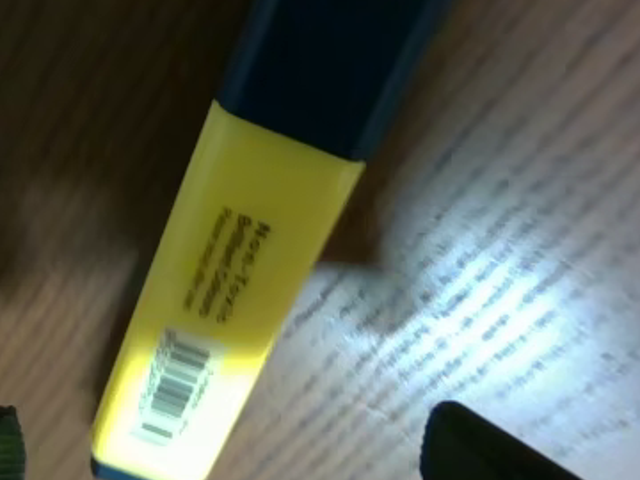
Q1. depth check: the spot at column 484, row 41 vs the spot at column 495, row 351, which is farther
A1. My answer is the spot at column 495, row 351.

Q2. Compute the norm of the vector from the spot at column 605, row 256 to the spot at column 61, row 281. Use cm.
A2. roughly 10 cm

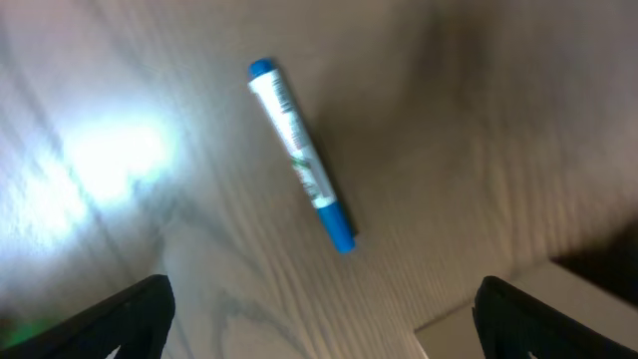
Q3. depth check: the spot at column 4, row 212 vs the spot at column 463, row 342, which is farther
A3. My answer is the spot at column 463, row 342.

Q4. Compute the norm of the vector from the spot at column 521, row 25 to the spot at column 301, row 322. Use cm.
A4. roughly 27 cm

